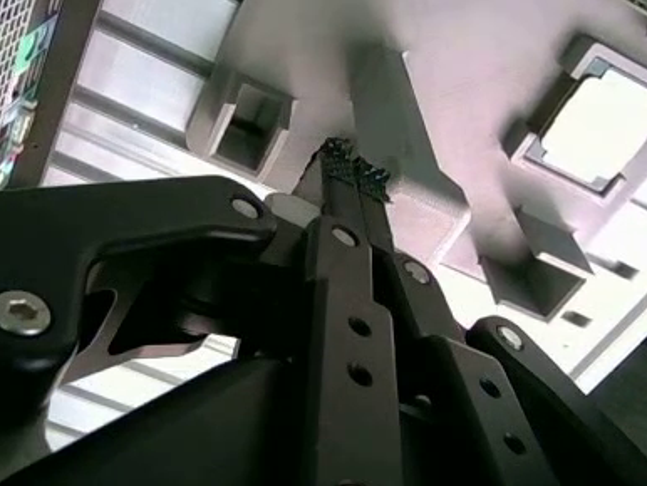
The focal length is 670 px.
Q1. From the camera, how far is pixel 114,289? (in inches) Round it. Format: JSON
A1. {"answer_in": 4}

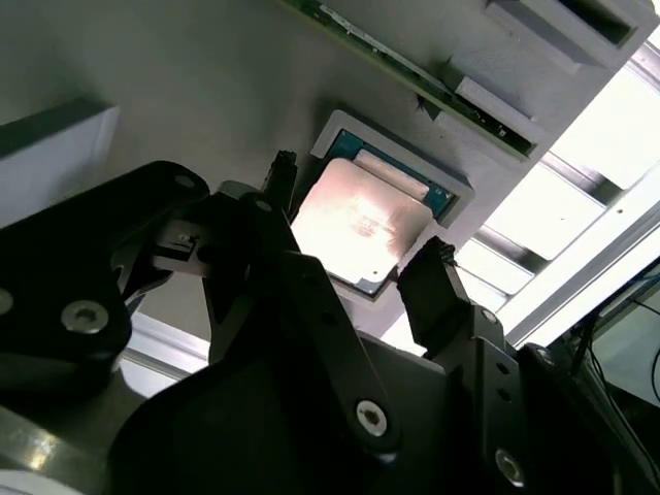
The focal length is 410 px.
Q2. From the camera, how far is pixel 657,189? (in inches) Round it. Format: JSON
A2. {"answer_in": 6}

